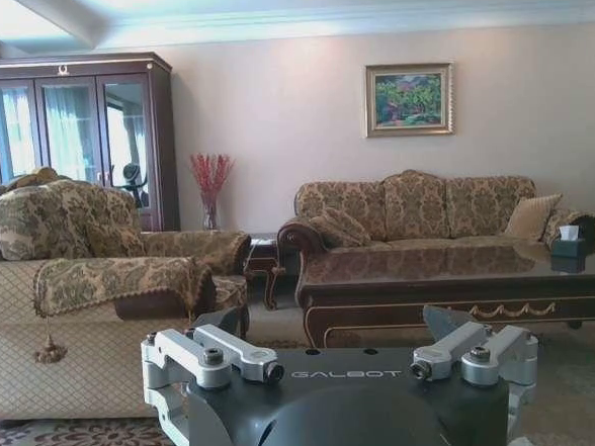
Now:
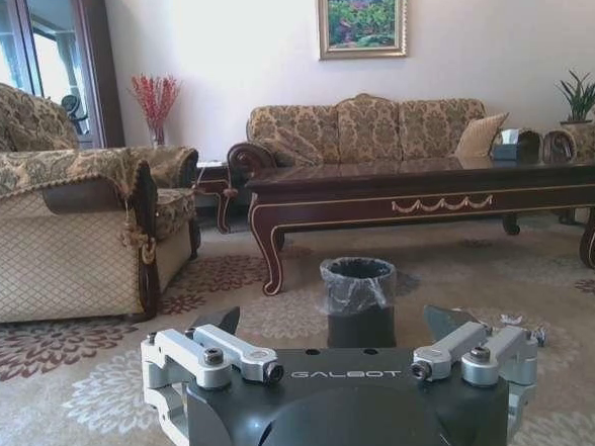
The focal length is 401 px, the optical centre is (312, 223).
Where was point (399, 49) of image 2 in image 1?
[445, 127]
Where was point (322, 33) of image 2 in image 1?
[369, 113]
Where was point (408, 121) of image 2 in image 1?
[455, 199]
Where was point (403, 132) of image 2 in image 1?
[450, 210]
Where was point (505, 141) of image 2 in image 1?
[564, 237]
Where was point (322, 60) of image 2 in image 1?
[369, 137]
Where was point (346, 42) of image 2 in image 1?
[393, 121]
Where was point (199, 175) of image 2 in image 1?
[250, 252]
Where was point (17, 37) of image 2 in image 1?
[94, 122]
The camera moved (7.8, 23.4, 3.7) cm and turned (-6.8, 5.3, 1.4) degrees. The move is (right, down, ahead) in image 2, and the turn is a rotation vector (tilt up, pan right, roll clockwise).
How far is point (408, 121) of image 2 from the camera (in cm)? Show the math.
Match in image 1: (455, 199)
Lens distortion: small
With the camera's turn undone = (455, 199) rotated by (6.8, -5.3, -1.4) degrees = (415, 149)
Parallax in y = 149 − 121 = 28 px
Pixels from centre = 149 − 223 = -74 px
Depth = (focal length × move down − pixels from centre × move ahead) / parallax = (401 × 23.4 − (-74) × 3.7) / 28 = (9383.4 − (-273.8)) / 28 = 9657.2 / 28 = 344.9 cm
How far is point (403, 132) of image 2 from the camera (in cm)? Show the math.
Match in image 1: (450, 210)
Lens distortion: small
With the camera's turn undone = (450, 210) rotated by (6.8, -5.3, -1.4) degrees = (410, 160)
Parallax in y = 160 − 132 = 28 px
Pixels from centre = 160 − 223 = -63 px
Depth = (focal length × move down − pixels from centre × move ahead) / parallax = (401 × 23.4 − (-63) × 3.7) / 28 = (9383.4 − (-233.1)) / 28 = 9616.5 / 28 = 343.4 cm
